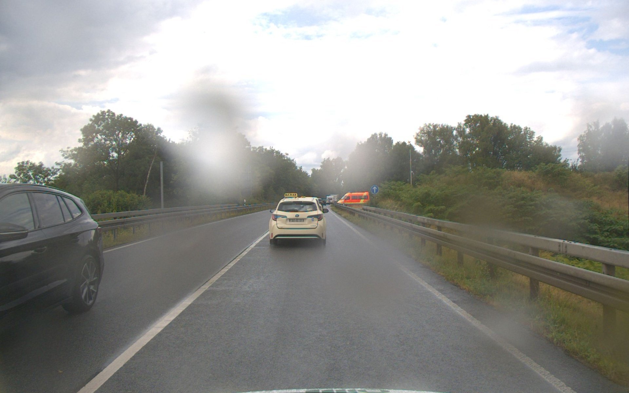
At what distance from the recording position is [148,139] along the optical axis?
66.1m

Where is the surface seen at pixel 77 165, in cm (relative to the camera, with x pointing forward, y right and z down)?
(6351, -2907, -322)

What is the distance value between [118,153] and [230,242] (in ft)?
173

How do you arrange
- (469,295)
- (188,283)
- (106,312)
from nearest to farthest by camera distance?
1. (106,312)
2. (469,295)
3. (188,283)

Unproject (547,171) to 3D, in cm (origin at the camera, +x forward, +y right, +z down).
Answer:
(5856, 2523, -226)

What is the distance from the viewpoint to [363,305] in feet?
24.4

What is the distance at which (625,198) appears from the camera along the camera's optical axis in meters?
57.9

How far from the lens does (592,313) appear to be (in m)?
7.30

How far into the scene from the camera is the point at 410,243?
15636 millimetres

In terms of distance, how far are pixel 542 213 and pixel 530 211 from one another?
2.74 ft

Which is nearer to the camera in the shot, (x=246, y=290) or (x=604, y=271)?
(x=604, y=271)

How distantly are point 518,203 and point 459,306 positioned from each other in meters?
25.6

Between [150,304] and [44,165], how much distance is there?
201ft

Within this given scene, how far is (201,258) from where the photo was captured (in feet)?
43.2

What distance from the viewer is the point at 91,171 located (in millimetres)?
62428

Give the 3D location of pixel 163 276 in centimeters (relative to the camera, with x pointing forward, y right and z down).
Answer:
(1011, -298, 151)

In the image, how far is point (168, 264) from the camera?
38.7 feet

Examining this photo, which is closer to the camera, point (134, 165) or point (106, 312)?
point (106, 312)

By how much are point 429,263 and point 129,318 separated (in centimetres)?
718

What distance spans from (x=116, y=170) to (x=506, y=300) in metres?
64.3

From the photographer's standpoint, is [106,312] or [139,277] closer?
[106,312]

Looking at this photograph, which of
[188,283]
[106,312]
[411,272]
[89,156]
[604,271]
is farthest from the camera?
[89,156]

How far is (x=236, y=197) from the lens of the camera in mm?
65960
